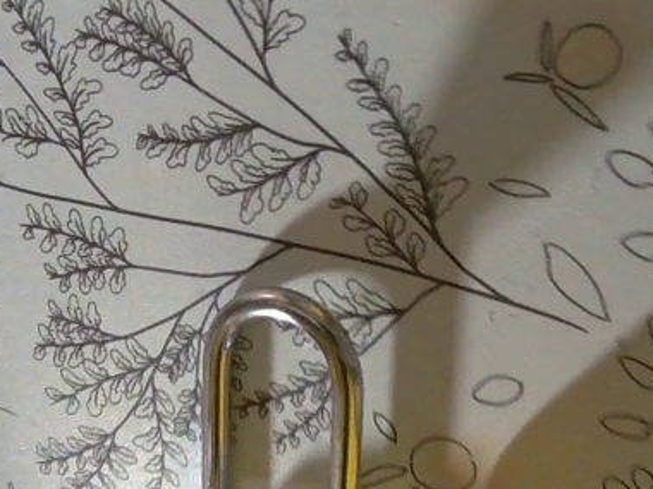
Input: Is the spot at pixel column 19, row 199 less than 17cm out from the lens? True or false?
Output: True.
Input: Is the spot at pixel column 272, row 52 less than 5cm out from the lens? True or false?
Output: False.
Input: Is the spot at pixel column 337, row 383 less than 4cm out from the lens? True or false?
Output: False.
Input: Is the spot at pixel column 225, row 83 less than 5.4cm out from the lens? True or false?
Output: False.
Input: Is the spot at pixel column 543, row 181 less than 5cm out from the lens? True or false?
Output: False.
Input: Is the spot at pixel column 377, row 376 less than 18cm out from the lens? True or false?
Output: True.
